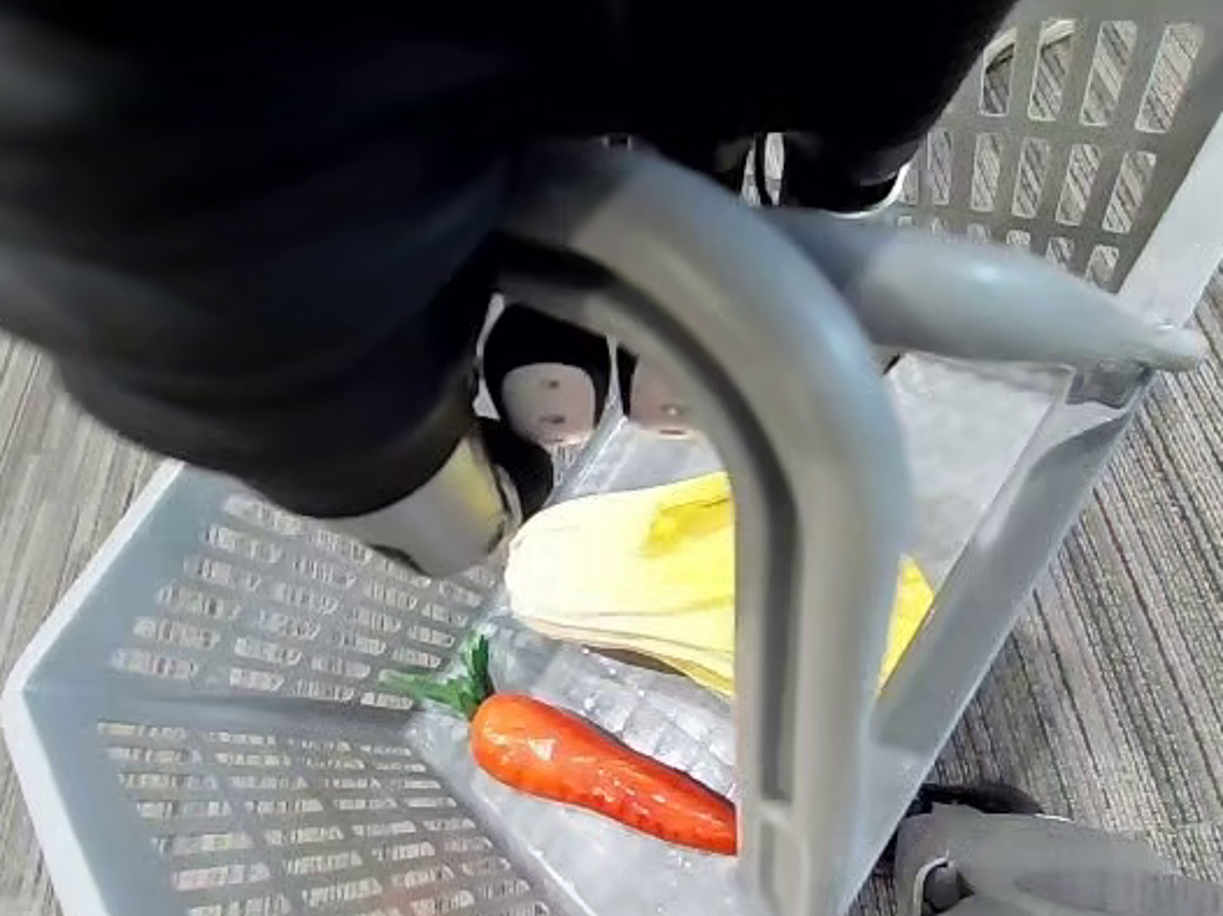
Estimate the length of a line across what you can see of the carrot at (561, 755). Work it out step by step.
True size: about 15.2 cm
Edge pixels: (445, 679), (703, 849)
Size in pixels = sqrt((703 - 445)^2 + (849 - 679)^2) = 309 px
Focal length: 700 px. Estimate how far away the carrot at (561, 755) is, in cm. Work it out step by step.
Distance from the camera = focal length * true size / size in pixels = 700 * 15.2 / 309 = 34.4 cm
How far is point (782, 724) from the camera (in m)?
0.08
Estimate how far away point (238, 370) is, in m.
0.06
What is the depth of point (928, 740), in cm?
14.3
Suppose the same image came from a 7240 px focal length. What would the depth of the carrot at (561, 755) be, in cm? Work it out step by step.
Distance from the camera = focal length * true size / size in pixels = 7240 * 15.2 / 309 = 356.1 cm
